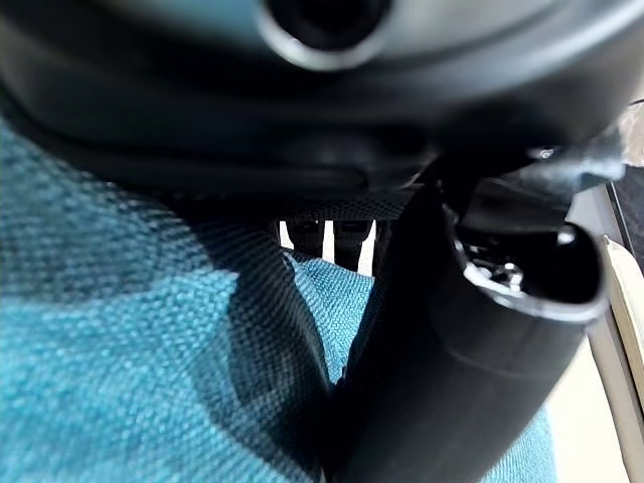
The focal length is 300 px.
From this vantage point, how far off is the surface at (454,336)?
approx. 5.7 cm
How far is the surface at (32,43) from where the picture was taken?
approx. 4.1 cm
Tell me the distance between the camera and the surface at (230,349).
approx. 6.5 cm
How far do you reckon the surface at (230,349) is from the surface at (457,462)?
approx. 5.5 cm
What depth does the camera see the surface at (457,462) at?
approx. 6.7 cm
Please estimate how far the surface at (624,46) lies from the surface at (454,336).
approx. 5.2 cm
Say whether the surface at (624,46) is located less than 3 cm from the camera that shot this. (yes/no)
no
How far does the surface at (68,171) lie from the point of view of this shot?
approx. 5.4 cm
